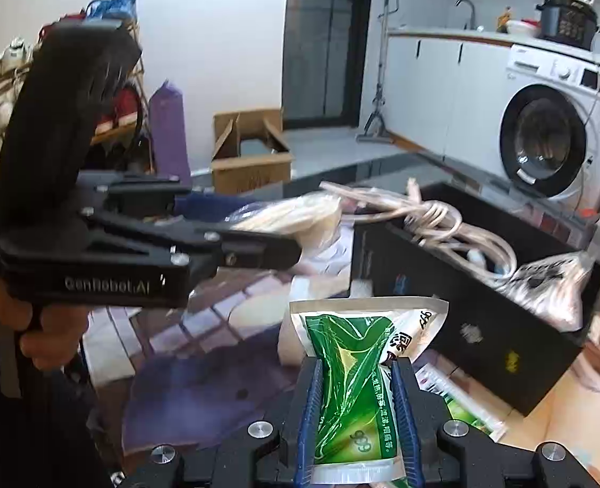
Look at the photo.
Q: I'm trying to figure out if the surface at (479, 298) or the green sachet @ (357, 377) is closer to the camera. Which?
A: The green sachet @ (357, 377) is nearer.
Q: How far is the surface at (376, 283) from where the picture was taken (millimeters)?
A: Looks like 238 millimeters.
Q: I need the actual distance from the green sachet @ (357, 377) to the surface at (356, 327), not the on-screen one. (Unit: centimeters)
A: It comes to 2.2 centimeters.
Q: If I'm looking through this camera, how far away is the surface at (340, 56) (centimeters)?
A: Depth: 206.8 centimeters.
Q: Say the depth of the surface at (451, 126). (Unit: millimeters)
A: Roughly 1640 millimeters.
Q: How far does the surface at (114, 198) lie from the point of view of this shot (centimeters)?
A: About 16.5 centimeters.
